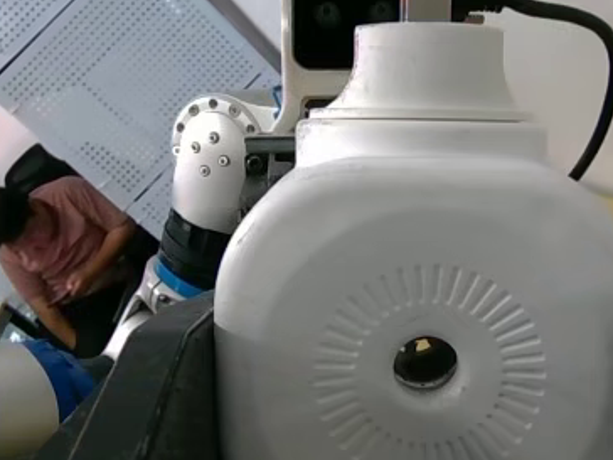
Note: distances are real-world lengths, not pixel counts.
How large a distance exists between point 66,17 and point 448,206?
1.157 metres

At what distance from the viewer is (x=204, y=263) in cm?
36.0

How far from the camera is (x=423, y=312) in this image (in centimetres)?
8.3

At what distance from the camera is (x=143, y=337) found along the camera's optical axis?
3.26 inches

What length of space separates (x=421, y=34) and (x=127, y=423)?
0.061 m

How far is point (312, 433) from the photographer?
0.281ft

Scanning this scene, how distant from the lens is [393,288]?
0.270ft

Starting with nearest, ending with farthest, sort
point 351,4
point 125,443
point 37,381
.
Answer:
point 125,443
point 351,4
point 37,381

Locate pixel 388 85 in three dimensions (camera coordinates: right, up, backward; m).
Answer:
(0.011, 0.020, -0.090)

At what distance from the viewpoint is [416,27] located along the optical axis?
3.47 inches

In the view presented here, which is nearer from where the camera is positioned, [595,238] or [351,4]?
[595,238]

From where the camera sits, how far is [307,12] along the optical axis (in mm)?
221

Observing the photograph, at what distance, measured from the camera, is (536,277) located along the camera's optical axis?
0.079 m

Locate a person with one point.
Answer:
[51, 245]

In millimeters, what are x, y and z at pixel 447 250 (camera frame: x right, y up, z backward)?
(18, -3, -81)

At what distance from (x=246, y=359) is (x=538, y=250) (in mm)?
39

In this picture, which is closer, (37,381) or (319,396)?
(319,396)
